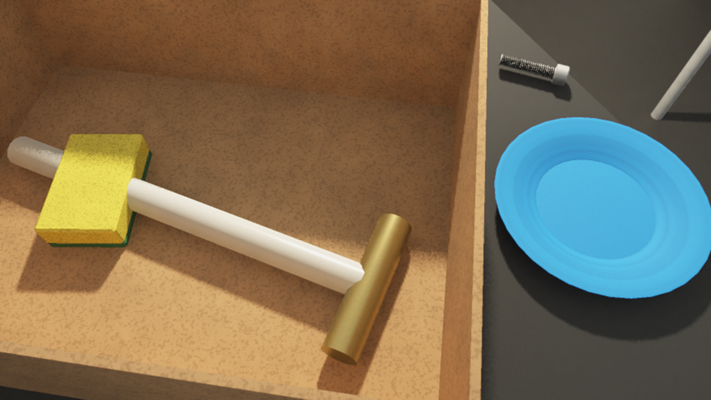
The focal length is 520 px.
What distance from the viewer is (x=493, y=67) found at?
1.694ft

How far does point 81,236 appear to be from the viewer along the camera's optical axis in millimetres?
392

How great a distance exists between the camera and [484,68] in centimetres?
34.8

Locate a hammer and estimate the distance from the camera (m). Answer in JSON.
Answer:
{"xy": [268, 248], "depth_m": 0.381}

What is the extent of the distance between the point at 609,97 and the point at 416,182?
3.834 ft

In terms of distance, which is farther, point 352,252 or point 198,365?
point 352,252

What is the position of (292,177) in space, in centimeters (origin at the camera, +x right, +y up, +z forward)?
(-5.4, 1.9, 44.3)

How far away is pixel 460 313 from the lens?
29.5 cm

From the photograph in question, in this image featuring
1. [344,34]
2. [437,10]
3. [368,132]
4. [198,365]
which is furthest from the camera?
[368,132]

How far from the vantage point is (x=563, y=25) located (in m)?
1.544

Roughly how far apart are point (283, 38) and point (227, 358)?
10.34 inches

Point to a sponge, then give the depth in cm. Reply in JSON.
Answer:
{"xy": [94, 191], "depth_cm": 40.3}

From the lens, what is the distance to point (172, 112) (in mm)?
482

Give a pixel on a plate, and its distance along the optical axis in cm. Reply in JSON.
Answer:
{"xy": [604, 207], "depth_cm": 42.5}

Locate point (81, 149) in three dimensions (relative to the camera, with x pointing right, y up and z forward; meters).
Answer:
(-0.224, 0.041, 0.425)

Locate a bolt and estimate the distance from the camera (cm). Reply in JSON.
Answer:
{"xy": [541, 70], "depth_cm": 49.7}

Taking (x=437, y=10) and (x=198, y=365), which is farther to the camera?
(x=437, y=10)

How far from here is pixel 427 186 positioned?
0.438 m

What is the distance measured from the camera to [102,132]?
18.49 inches

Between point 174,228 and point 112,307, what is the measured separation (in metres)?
0.074

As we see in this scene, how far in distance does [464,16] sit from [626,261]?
22.5 centimetres
